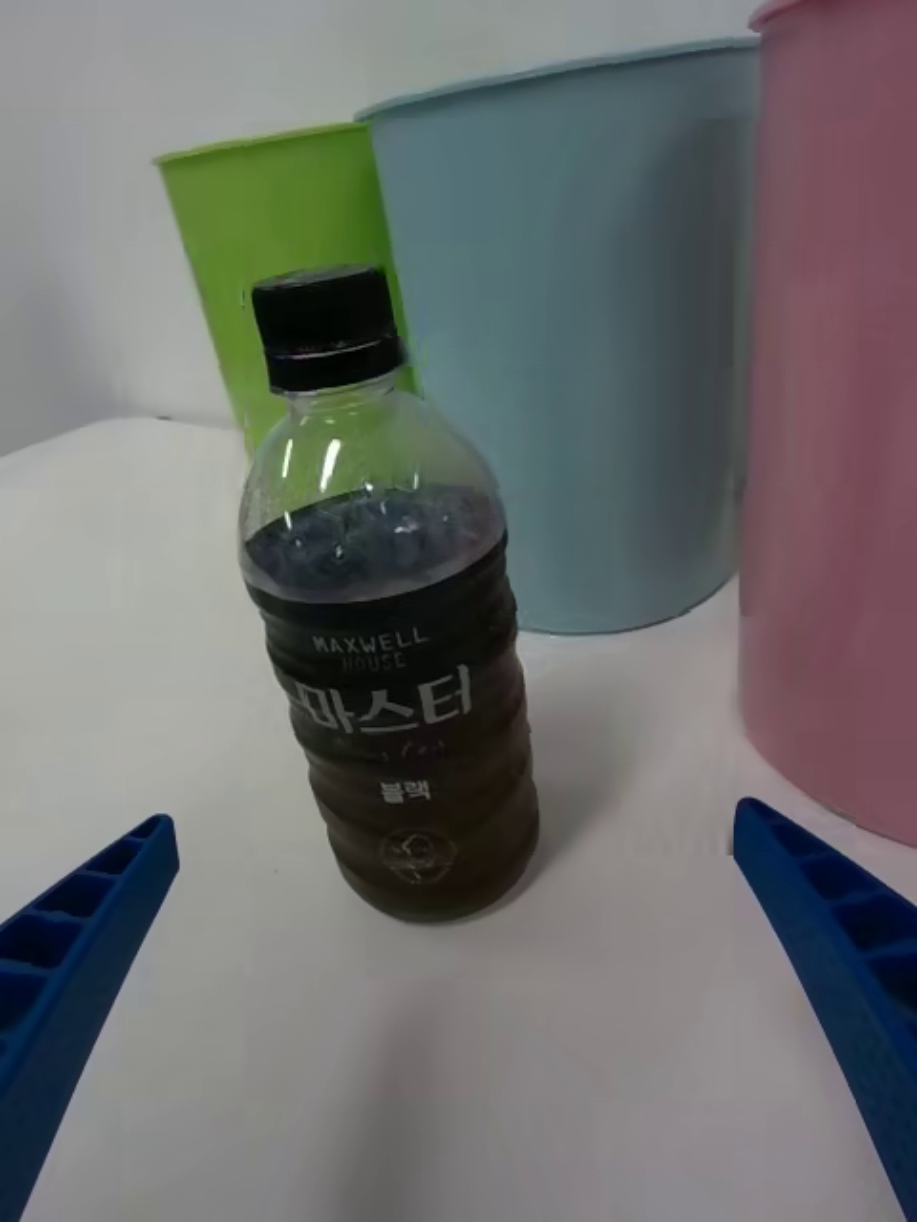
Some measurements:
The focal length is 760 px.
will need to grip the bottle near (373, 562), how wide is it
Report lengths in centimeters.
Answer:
around 6.0cm
